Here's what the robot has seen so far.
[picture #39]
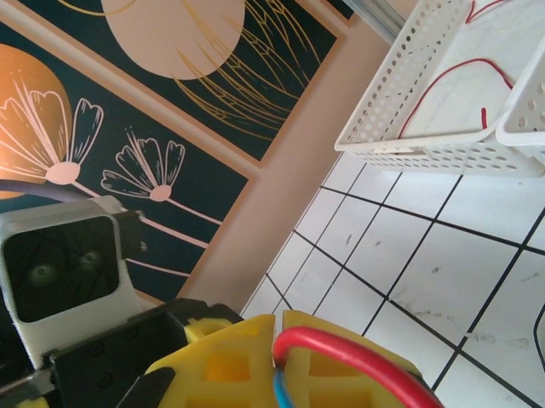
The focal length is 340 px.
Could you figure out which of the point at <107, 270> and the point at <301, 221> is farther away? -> the point at <301, 221>
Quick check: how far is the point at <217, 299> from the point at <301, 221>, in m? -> 0.251 metres
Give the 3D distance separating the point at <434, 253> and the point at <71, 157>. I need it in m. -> 0.599 metres
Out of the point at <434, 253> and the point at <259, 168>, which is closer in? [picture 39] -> the point at <434, 253>
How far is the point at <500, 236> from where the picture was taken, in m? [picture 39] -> 0.293 metres
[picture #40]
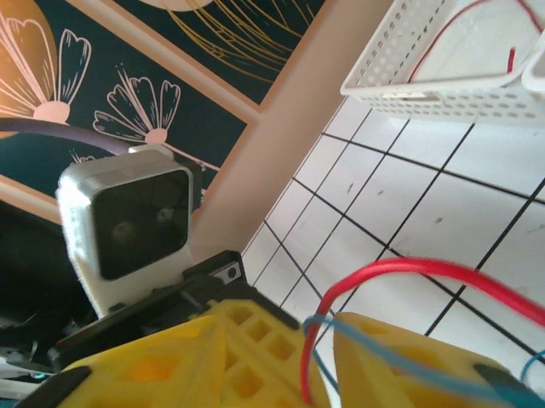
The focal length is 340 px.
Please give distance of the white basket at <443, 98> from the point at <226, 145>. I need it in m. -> 0.436 metres
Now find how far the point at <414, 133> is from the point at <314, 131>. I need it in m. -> 0.306 metres
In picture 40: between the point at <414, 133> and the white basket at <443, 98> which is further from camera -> the point at <414, 133>
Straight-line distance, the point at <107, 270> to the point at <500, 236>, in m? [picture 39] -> 0.309 metres
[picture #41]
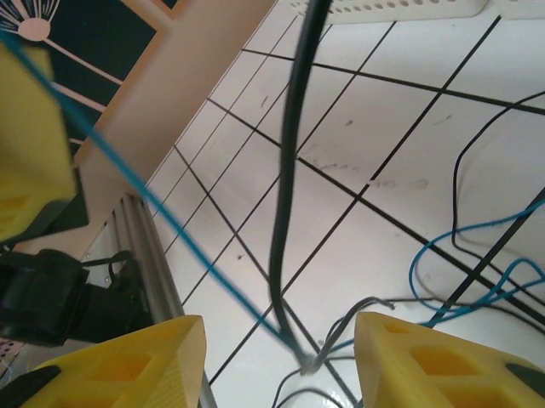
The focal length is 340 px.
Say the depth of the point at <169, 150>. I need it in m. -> 0.657 metres
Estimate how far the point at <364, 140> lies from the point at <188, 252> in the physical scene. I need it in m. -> 0.238 metres
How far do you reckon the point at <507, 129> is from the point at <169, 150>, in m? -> 0.574 metres
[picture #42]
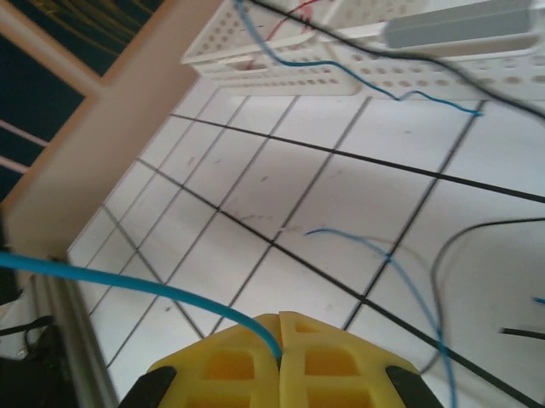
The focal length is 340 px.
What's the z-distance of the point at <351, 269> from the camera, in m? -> 0.235 metres
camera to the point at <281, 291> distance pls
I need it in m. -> 0.261 metres
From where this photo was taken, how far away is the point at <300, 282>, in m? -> 0.255 metres
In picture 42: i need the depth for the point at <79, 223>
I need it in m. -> 0.636 metres
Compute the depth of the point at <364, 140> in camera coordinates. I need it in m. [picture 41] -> 0.280 metres
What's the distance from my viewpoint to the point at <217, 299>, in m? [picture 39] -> 0.716 metres
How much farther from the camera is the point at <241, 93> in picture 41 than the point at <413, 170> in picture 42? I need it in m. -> 0.245 metres
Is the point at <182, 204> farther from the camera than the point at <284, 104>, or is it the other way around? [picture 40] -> the point at <284, 104>
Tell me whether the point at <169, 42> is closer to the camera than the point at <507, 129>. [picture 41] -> no
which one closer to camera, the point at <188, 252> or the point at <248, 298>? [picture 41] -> the point at <248, 298>
